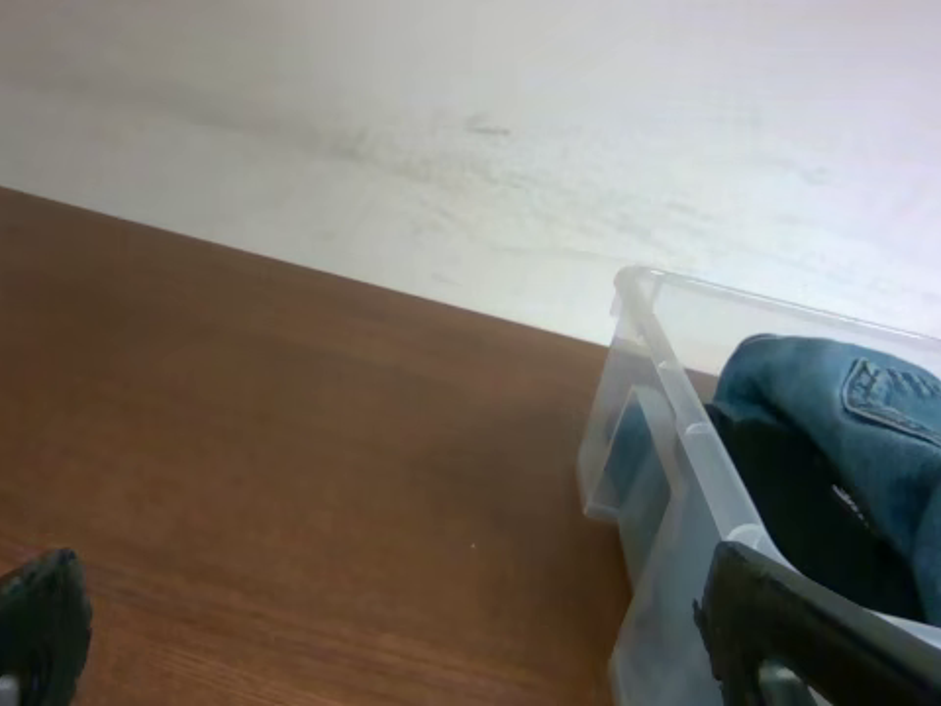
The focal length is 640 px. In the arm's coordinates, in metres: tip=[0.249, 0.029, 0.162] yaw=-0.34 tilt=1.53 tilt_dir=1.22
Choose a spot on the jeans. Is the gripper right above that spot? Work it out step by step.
Jeans: pixel (908, 442)
Spot straight below the gripper: below the image
Error right in the image ≈ 0.201 m
Error up in the image ≈ 0.124 m
Image right, in the arm's axes = (cos(yaw), sin(yaw)) = (cos(-0.34), sin(-0.34)) = (0.943, -0.333)
Image up, in the arm's axes = (-sin(yaw), cos(yaw)) = (0.333, 0.943)
Move = error right × image right + error up × image up = 0.201 × (0.943, -0.333) + 0.124 × (0.333, 0.943) = (0.231, 0.050) m
New position = tip + move = (0.249, 0.029) + (0.231, 0.050) = (0.480, 0.079) m
Distance to move = √(0.231² + 0.050²) = 0.236 m
Lined up (within 0.02 m)? 0.236 ≥ 0.02, so no
